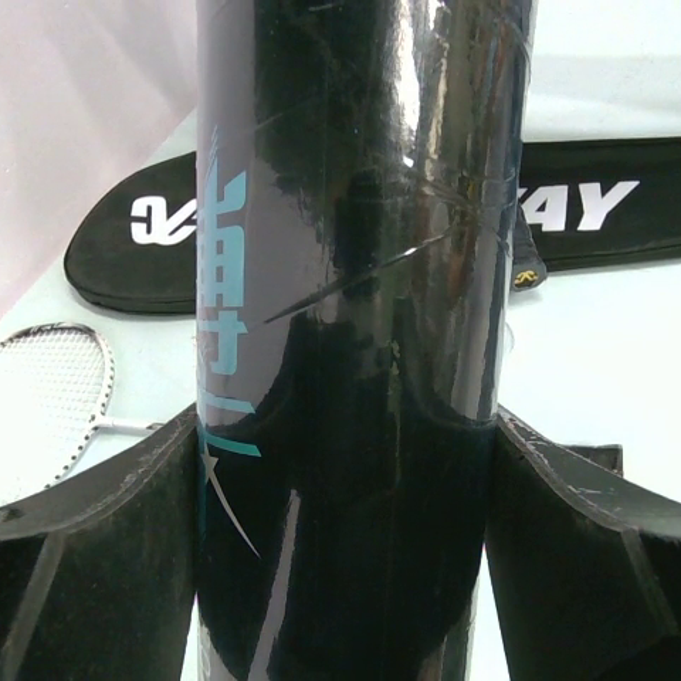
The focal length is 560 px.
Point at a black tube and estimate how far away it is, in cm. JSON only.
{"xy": [361, 121], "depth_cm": 8.9}
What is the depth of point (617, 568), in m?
0.072
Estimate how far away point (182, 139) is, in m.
0.708
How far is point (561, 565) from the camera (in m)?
0.090
